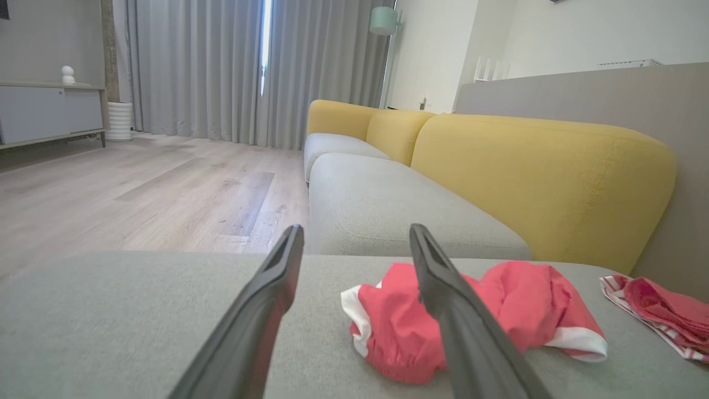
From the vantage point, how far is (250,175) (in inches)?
82.49

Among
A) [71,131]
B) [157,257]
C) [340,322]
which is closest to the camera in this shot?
[340,322]

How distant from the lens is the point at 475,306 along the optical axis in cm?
6.8

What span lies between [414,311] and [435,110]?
2.088 metres

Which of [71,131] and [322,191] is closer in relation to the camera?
[322,191]

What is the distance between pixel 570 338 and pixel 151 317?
1.364 ft

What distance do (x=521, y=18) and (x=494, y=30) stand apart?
159mm

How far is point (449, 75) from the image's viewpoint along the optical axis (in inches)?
74.57

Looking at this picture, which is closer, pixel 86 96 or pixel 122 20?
pixel 86 96

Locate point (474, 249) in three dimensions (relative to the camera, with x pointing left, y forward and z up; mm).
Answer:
(-297, 663, -91)

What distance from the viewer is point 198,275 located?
0.333 metres

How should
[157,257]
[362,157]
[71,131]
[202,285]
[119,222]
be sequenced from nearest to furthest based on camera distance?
[202,285]
[157,257]
[119,222]
[362,157]
[71,131]

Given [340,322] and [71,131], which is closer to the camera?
[340,322]

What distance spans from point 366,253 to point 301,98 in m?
3.207

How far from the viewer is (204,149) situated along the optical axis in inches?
109.49

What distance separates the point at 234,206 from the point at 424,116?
125.7cm

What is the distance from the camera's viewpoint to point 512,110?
132.6 centimetres

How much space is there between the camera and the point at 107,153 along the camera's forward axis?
6.782 feet

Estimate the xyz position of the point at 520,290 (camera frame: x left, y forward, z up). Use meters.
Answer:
(-0.170, 0.272, -0.080)

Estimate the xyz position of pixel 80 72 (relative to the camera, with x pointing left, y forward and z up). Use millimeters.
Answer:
(2365, 2193, 1204)

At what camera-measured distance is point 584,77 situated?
975 millimetres

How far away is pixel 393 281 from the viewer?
12.99 inches

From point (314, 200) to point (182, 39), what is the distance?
10.398ft
